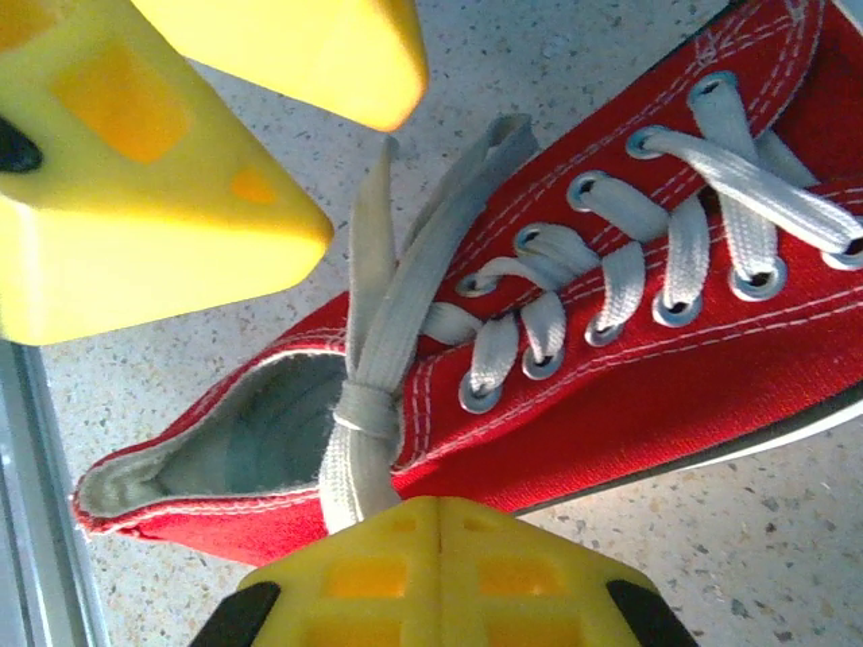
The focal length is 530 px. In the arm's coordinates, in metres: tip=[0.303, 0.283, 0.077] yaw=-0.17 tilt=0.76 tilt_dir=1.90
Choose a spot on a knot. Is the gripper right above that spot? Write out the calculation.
Knot: at (358, 405)
Spot straight below the gripper: (499, 502)
Error right in the picture ≈ -0.015 m
Error up in the picture ≈ 0.021 m
Picture right, in the arm's axes = (cos(yaw), sin(yaw)) = (cos(-0.17), sin(-0.17)) = (0.986, -0.169)
Picture up, in the arm's axes = (-sin(yaw), cos(yaw)) = (0.169, 0.986)
Move = error right · picture right + error up · picture up = -0.015 · (0.986, -0.169) + 0.021 · (0.169, 0.986) = (-0.011, 0.023) m
New position = tip + move = (0.303, 0.283) + (-0.011, 0.023) = (0.292, 0.306) m
Length of the move = √((-0.011)² + 0.023²) = 0.025 m
Lined up (within 0.02 m)? 0.025 ≥ 0.02, so no
